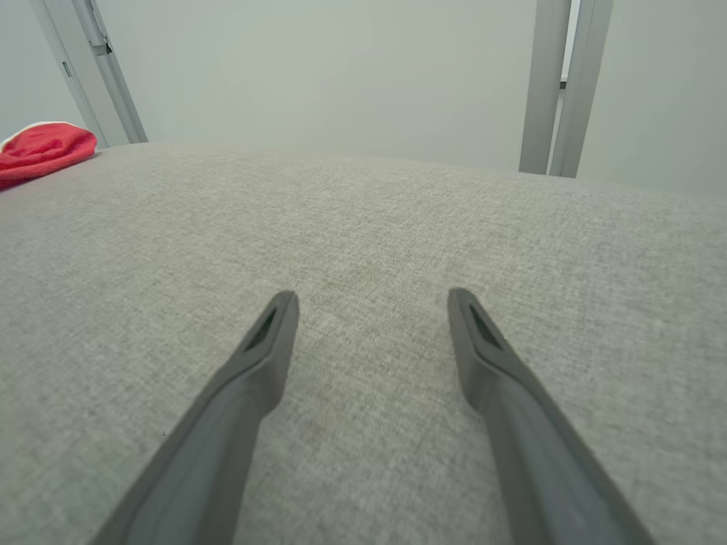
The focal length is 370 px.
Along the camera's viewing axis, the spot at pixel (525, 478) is 6.2 cm out.
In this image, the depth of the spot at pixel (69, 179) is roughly 28.1 cm.
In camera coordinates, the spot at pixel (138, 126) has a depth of 103.0 cm.
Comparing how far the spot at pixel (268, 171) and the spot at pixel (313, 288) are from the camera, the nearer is the spot at pixel (313, 288).
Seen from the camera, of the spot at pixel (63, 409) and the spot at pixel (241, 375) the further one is the spot at pixel (63, 409).
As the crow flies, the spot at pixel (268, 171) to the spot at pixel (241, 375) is 18.9 cm.
